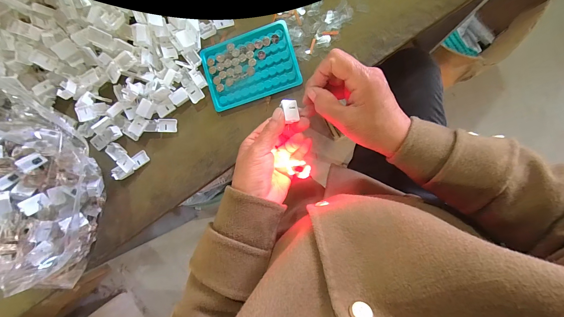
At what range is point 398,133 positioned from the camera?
242mm

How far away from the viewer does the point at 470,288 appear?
0.142 meters

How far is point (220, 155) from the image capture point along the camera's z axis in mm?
349

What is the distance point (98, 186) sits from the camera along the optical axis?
328 millimetres

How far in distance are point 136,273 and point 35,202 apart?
101.5 cm

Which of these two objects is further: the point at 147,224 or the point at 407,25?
the point at 147,224

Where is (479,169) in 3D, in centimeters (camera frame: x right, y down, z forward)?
(18.6, 1.1, 22.7)

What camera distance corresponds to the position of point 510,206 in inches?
9.08

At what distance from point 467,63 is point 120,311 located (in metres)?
1.554

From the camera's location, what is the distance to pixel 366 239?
0.199 metres

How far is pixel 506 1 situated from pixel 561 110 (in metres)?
0.480

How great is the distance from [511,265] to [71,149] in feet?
1.508

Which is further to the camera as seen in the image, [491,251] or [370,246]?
[370,246]

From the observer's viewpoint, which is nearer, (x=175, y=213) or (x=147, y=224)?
(x=147, y=224)

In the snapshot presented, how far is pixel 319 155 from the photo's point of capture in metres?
0.968

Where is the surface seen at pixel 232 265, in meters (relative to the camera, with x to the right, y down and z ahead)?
(-0.050, 0.108, 0.242)

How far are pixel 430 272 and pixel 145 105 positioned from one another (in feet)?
1.226

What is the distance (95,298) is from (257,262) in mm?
1294

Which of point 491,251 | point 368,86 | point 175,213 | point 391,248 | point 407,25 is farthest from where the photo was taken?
point 175,213

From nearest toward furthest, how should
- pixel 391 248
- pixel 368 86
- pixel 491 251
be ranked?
pixel 491 251
pixel 391 248
pixel 368 86

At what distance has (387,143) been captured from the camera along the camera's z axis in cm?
24.9

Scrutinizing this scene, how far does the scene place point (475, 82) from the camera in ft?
2.929

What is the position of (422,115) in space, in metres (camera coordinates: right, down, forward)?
(0.213, -0.066, 0.366)
